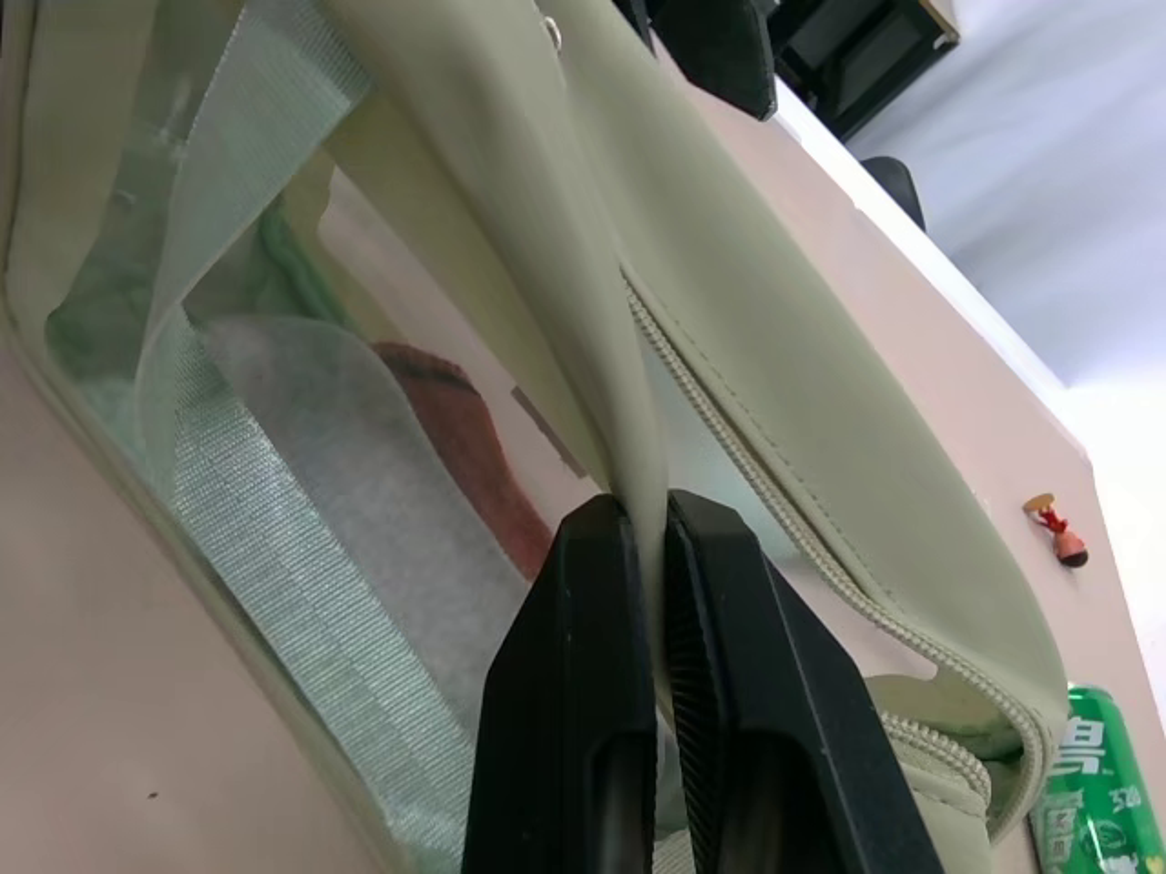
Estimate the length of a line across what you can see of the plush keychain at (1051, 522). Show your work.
Actual size ~ 6.3 cm
Edge pixels: (1035, 498), (1080, 564)
Apparent size = sqrt((1080 - 1035)**2 + (564 - 498)**2) = 80 px
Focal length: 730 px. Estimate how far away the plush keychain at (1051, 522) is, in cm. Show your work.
Depth = focal length * actual size / apparent size = 730 * 6.3 / 80 = 57.5 cm
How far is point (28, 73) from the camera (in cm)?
12.7
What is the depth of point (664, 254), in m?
0.108
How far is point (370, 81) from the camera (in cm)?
8.7
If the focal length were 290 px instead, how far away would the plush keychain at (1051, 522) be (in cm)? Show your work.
Depth = focal length * actual size / apparent size = 290 * 6.3 / 80 = 22.8 cm
